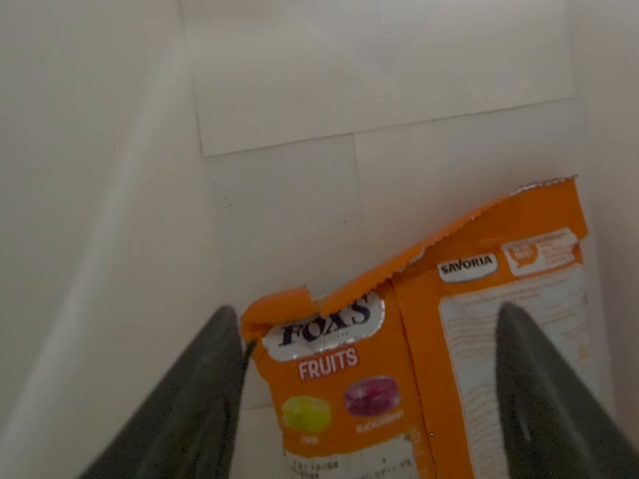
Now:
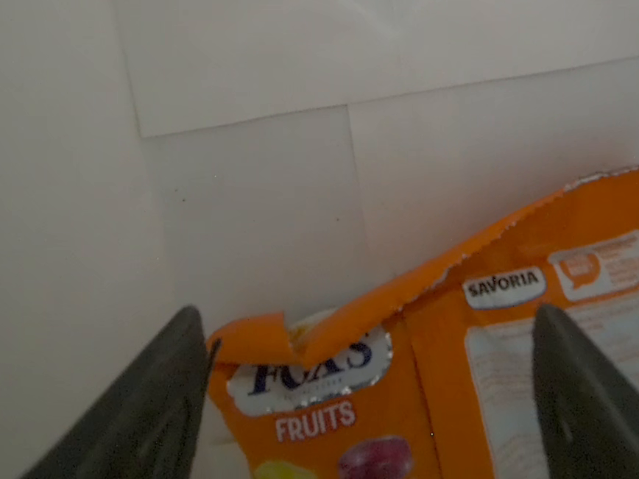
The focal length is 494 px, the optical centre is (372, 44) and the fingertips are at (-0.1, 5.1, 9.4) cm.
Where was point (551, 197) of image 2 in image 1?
[500, 199]
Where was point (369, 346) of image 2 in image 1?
[368, 308]
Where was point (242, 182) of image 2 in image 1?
[274, 189]
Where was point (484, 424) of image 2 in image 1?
[454, 372]
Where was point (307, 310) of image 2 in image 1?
[322, 287]
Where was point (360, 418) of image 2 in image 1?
[361, 361]
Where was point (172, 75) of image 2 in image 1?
[227, 111]
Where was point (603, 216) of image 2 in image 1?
[540, 215]
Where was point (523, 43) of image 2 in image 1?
[480, 89]
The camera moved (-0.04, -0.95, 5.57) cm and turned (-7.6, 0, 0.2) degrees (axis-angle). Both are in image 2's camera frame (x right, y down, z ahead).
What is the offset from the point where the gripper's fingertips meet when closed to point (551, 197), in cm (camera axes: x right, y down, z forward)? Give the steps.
Same point in image 1: (500, 199)
Lens distortion: small
Without the rotation = (500, 199) rotated by (7.6, 0, -0.2) degrees = (496, 129)
Parallax in y = 129 − 197 = -68 px
Pixels from centre = 129 − 44 = 85 px
Depth = (focal length × move down − pixels from centre × move ahead) ÷ parallax = (494 × (-0.95) − 85 × 5.57) ÷ (-68) = (-469.3 − 473.45) ÷ (-68) = -942.75 ÷ (-68) = 13.9 cm
Right of the camera ≈ 5.0 cm
Down from the camera ≈ 4.0 cm
From the fingertips = (right, down, depth) − fingertips = (5.0, 4.0, 13.9) − (-0.1, 5.1, 9.4) = (5.1, -1.1, 4.5) cm
Would closing now pinch that exact spot? no
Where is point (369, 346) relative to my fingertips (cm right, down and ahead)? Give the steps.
Same point in image 1: (368, 308)
Lens distortion: small
Without the rotation = (368, 308) rotated by (7.6, 0, -0.2) degrees = (369, 229)
Parallax in y = 229 − 346 = -117 px
Pixels from centre = 229 − 44 = 185 px
Depth = (focal length × move down − pixels from centre × move ahead) ÷ parallax = (494 × (-0.95) − 185 × 5.57) ÷ (-117) = (-469.3 − 1030.45) ÷ (-117) = -1499.75 ÷ (-117) = 12.8 cm
Right of the camera ≈ -0.1 cm
Down from the camera ≈ 7.3 cm
From the fingertips = (right, down, depth) − fingertips = (-0.1, 7.3, 12.8) − (-0.1, 5.1, 9.4) = (0.0, 2.2, 3.4) cm
Would closing now pinch that exact spot? no
